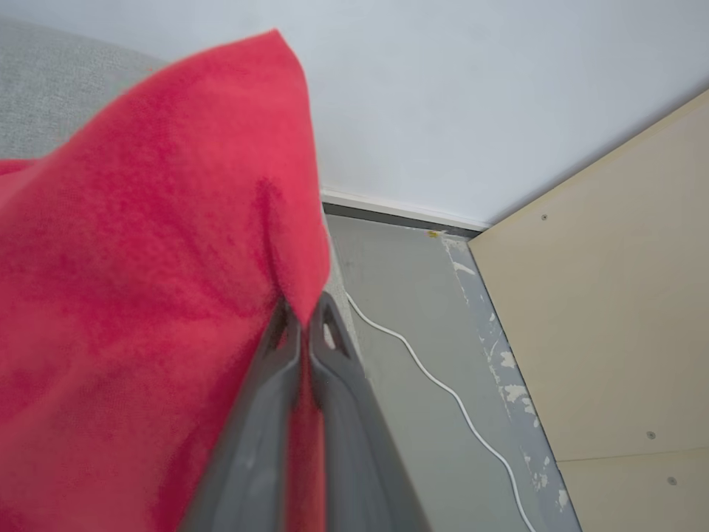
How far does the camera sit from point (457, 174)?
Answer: 0.816 m
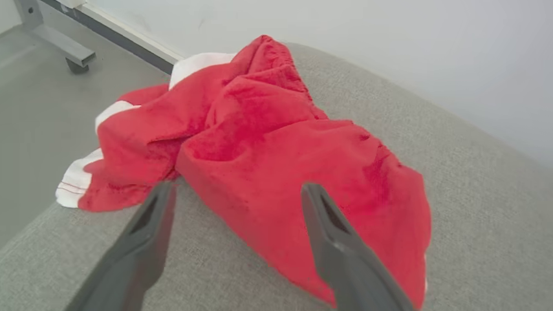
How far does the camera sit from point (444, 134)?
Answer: 0.325 m
